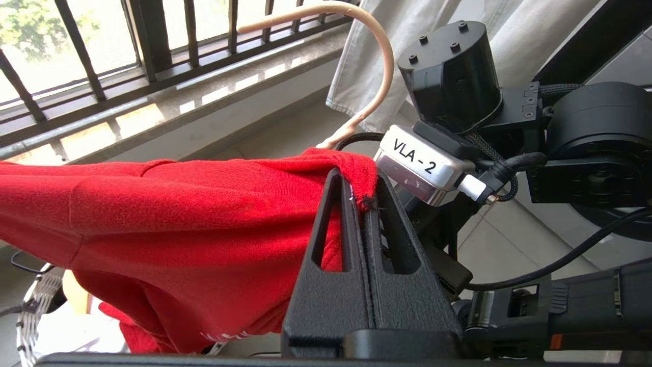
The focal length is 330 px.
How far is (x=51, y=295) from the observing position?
606mm

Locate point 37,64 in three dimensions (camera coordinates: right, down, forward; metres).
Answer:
(-0.633, -0.272, 0.719)

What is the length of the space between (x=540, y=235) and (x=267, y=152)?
1.278m

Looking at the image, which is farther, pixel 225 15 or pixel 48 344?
pixel 225 15

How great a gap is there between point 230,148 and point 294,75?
0.361 m

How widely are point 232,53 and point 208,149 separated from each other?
0.334 metres

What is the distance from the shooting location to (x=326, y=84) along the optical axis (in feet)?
4.676

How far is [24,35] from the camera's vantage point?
0.663 m

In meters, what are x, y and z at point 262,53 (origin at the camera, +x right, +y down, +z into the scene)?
(-0.218, -0.456, 1.113)

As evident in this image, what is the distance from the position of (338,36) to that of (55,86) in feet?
3.129

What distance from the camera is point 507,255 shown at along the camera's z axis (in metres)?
1.402

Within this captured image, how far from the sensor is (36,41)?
0.685 meters

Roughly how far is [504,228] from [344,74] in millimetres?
1087

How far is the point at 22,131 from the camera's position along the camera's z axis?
732 millimetres

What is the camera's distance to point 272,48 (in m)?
1.137

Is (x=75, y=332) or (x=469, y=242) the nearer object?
(x=75, y=332)

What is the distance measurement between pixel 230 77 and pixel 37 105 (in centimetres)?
49.9

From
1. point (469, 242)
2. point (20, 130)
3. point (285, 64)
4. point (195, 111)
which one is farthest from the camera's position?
point (469, 242)

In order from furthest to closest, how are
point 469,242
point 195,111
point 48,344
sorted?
point 469,242 → point 195,111 → point 48,344

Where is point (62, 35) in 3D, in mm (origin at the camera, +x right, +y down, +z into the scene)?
(-571, -332, 710)

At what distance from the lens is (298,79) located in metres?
1.234

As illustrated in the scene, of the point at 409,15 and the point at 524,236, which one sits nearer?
the point at 409,15

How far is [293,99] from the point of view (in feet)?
4.330
